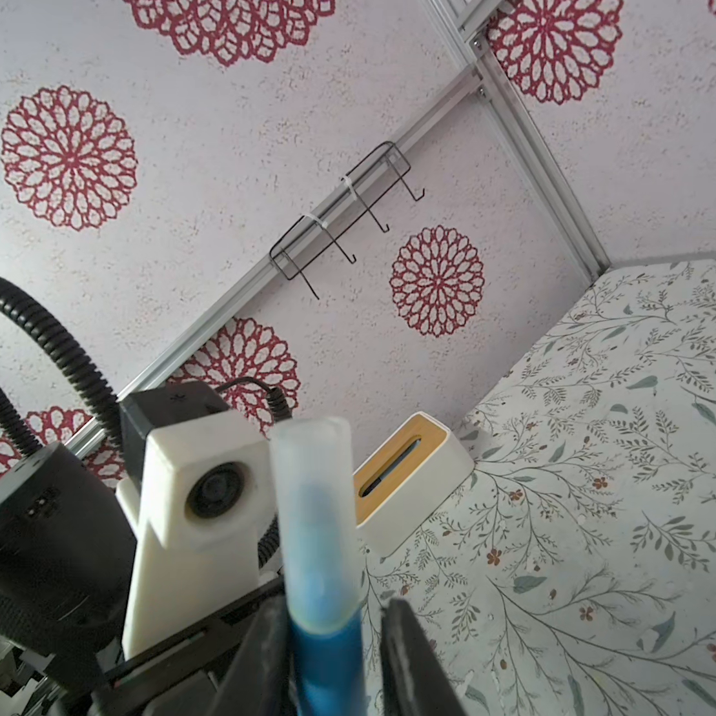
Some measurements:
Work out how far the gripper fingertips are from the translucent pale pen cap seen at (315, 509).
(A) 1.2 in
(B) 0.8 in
(A) 1.2 in
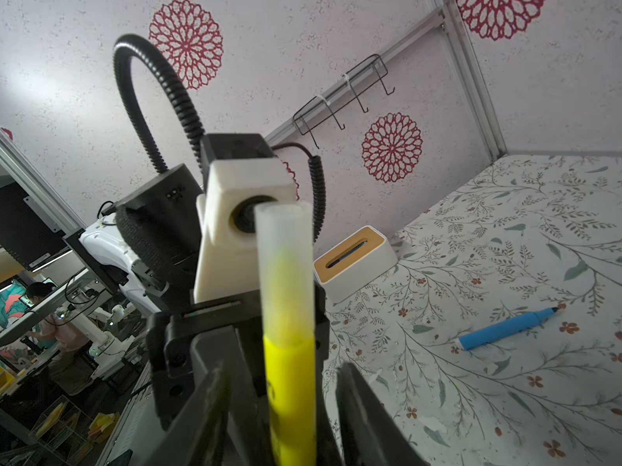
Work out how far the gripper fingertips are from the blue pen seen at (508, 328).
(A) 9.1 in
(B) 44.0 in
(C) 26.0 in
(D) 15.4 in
(D) 15.4 in
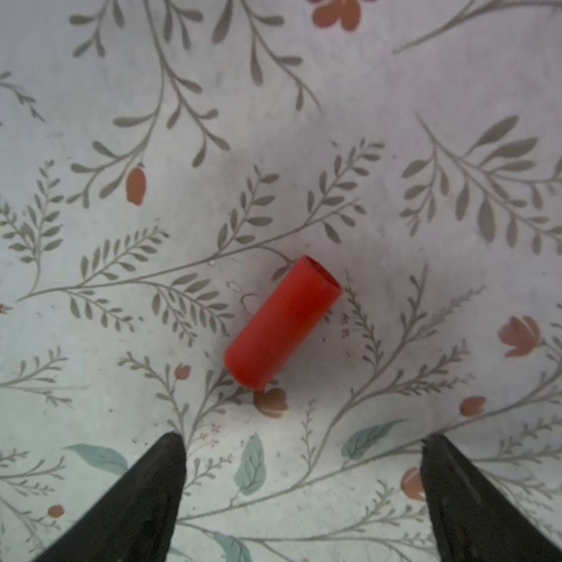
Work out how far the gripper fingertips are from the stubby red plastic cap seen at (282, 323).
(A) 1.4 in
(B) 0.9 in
(A) 1.4 in
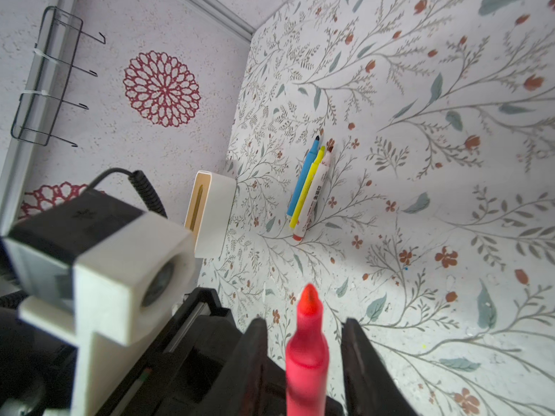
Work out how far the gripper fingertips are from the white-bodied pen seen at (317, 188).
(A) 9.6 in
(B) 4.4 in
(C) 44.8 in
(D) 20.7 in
(A) 9.6 in
